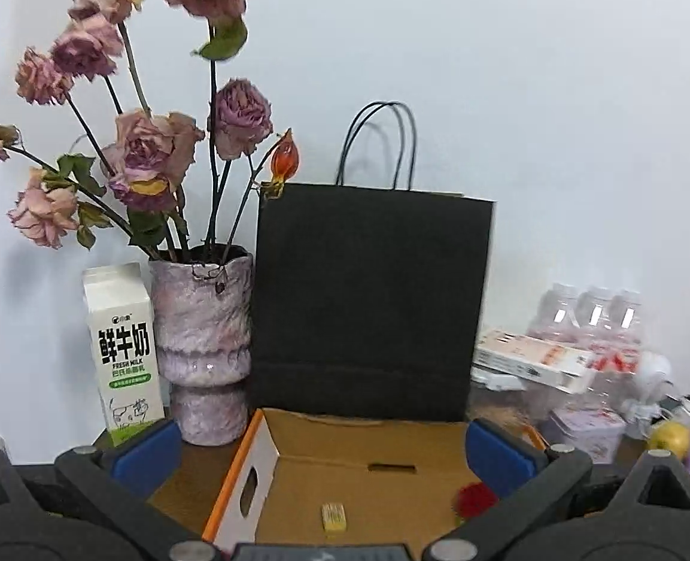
In this picture, how far from the camera is pixel (x=145, y=18)? (Unit: millimeters)
516 mm
In this picture, how far from the camera is pixel (x=38, y=405)? (Unit: millimeters)
651 mm
In this picture, how far from the camera is pixel (x=106, y=90)? (Unit: millimeters)
538 mm
In this picture, how far from the camera is pixel (x=388, y=142)? (Unit: millimeters)
563 mm
In this picture, how far from the camera is pixel (x=653, y=270)? (Unit: millimeters)
593 mm
In this picture, how far from the camera is pixel (x=18, y=415)? (Unit: millimeters)
657 mm
Pixel (x=457, y=249) from pixel (x=388, y=142), distance? (Unit: millimeters)
183 mm
